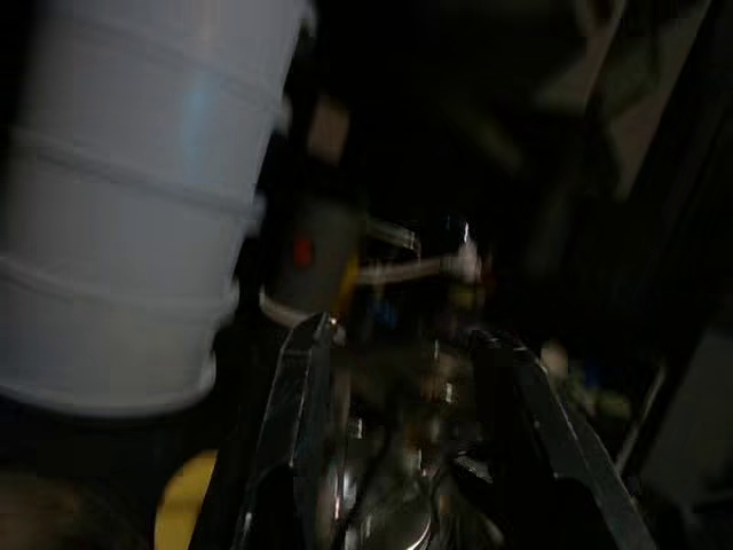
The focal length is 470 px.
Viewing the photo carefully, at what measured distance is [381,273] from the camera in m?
0.91

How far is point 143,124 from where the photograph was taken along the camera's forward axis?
0.36 metres

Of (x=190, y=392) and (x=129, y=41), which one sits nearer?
(x=129, y=41)

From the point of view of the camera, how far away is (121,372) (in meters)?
0.40

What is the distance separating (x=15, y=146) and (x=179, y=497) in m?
0.30

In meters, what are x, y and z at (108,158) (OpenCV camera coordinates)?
(-0.204, -0.087, 0.361)

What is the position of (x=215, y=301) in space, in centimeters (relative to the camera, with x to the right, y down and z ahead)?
(-14.8, 3.1, 44.6)

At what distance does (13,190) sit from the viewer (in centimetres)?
36.5

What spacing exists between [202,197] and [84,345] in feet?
0.51

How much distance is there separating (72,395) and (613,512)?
0.43 meters

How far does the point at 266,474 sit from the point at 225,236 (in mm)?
393

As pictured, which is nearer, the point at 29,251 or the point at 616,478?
the point at 616,478

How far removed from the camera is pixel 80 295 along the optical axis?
1.219 ft

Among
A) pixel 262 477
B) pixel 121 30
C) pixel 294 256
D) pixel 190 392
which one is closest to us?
pixel 262 477

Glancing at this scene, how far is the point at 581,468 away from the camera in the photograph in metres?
0.07

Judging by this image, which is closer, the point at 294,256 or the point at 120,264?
the point at 120,264

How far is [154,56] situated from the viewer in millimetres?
357

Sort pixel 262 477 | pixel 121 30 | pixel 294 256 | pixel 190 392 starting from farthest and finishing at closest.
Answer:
pixel 294 256
pixel 190 392
pixel 121 30
pixel 262 477

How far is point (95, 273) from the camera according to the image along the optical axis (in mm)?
372

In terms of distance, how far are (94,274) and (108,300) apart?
24mm

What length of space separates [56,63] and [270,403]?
0.39 m

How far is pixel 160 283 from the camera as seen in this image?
0.40 metres

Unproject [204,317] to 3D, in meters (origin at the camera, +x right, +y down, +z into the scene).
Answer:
(-0.157, 0.045, 0.439)
